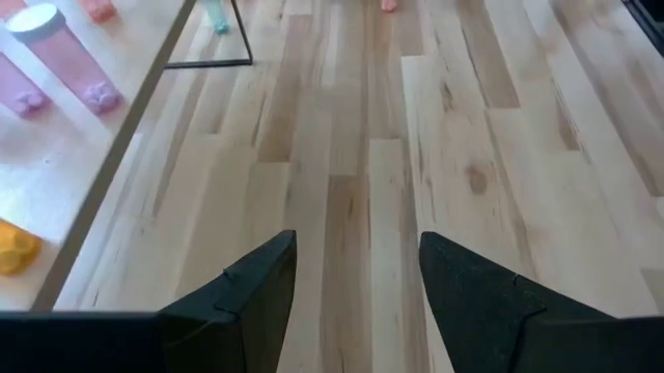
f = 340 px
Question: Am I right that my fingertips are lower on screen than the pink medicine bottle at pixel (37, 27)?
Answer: Yes

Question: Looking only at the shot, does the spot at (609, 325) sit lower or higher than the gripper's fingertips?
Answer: Lower

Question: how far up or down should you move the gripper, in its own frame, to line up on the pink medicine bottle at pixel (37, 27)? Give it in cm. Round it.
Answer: Up by 8 centimeters

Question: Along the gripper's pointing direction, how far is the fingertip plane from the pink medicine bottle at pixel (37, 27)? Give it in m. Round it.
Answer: 0.10 meters

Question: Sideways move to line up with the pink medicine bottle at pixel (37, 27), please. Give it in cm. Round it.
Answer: Left by 17 centimeters

